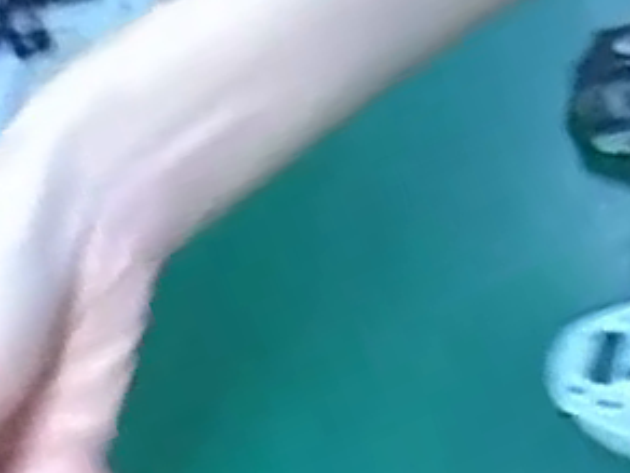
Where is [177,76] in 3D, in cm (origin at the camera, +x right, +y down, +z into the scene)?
(-3.2, -3.7, 33.6)

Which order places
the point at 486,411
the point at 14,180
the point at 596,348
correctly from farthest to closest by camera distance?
the point at 486,411 → the point at 596,348 → the point at 14,180

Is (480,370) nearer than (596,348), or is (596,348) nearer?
(596,348)

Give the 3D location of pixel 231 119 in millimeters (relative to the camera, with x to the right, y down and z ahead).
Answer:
(-20, -28, 344)

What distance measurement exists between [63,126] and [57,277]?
34 millimetres

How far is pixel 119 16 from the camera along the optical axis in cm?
66.6

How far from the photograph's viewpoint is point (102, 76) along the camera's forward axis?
33.1 cm

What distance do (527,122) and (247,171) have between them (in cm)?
30.9

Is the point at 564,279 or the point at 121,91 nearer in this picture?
the point at 121,91

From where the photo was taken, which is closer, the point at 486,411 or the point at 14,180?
the point at 14,180

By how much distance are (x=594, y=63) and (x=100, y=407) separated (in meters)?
0.34

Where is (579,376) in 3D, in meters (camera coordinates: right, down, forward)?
(0.099, 0.052, 0.538)

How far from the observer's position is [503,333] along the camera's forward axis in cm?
62.6

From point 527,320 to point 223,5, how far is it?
1.028 ft

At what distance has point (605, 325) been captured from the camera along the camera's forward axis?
0.54 meters

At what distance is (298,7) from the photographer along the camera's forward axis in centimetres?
35.4

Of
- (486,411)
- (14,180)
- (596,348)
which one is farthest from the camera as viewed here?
(486,411)

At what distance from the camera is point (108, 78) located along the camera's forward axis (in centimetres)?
33.2

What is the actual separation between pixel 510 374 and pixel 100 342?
12.59 inches

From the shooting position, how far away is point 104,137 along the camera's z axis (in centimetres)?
32.6

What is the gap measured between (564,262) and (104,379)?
0.34 meters

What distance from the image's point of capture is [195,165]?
0.34m

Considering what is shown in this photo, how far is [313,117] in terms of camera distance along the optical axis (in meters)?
0.36
